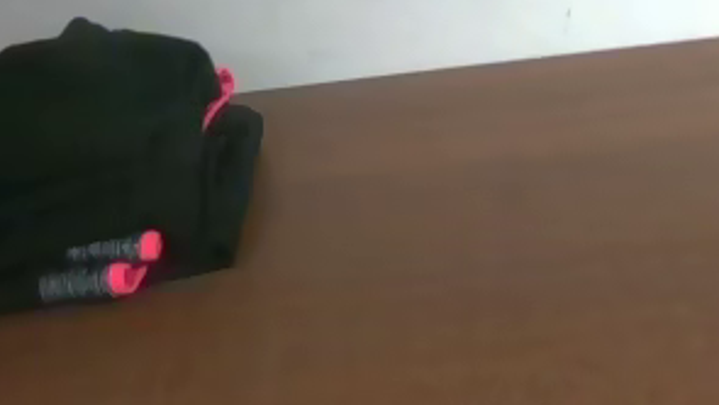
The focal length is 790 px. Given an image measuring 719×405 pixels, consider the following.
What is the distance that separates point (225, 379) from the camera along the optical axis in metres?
0.359

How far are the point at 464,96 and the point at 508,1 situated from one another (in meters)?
0.085

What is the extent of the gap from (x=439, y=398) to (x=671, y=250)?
149mm

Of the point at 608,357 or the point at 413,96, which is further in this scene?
the point at 413,96

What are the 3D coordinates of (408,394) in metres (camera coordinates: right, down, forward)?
(0.021, 0.081, 0.337)

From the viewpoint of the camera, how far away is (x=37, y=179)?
16.39 inches

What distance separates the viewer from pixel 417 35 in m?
0.607

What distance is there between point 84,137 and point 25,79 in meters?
0.098

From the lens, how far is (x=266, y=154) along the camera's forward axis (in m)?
0.537

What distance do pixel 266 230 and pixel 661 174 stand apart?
231mm

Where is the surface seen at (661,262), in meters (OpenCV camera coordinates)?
(0.150, 0.029, 0.387)

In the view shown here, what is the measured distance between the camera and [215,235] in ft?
1.385

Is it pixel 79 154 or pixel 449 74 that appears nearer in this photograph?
pixel 79 154

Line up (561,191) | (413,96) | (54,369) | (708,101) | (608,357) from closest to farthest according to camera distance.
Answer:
(608,357)
(54,369)
(561,191)
(708,101)
(413,96)

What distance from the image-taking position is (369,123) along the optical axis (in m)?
0.557

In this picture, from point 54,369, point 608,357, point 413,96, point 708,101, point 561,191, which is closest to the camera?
point 608,357

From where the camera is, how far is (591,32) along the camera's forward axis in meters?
0.606

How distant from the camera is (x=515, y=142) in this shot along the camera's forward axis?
0.506 m

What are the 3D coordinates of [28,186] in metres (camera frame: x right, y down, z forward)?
(-0.172, -0.008, 0.416)

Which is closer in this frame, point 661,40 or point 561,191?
point 561,191

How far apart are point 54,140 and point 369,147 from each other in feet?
0.648

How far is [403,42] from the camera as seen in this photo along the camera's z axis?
610 millimetres

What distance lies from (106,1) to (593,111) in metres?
0.364
